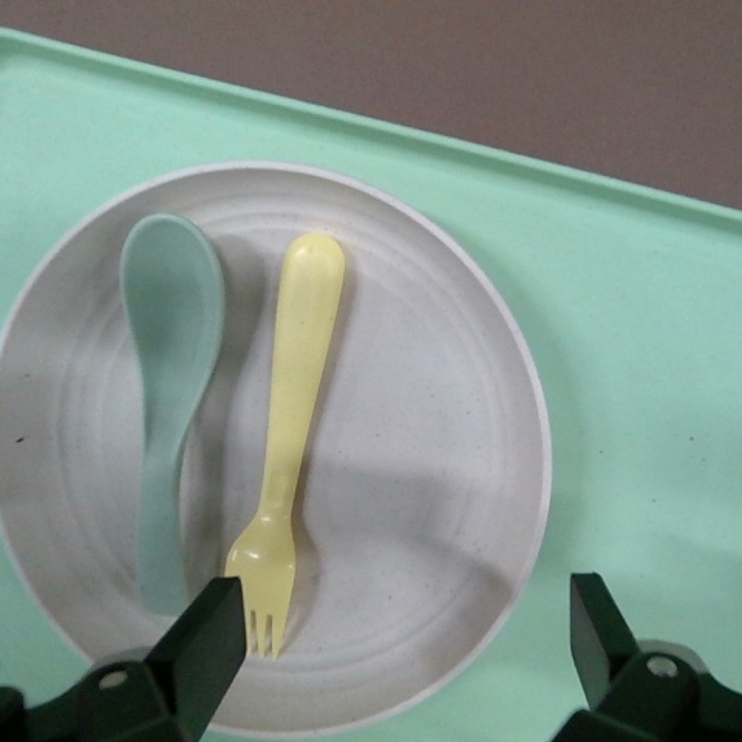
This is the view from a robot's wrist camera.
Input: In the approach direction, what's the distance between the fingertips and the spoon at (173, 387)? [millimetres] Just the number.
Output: 46
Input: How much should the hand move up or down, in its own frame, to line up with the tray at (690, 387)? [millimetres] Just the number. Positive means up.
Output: 50
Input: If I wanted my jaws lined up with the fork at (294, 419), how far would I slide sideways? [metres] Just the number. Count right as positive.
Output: -0.042
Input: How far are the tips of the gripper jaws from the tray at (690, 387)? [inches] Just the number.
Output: 4.6
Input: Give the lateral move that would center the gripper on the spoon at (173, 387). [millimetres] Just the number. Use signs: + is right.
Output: -82
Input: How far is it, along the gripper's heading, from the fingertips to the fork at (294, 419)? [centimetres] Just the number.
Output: 5.2
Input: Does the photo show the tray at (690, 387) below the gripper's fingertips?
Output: no
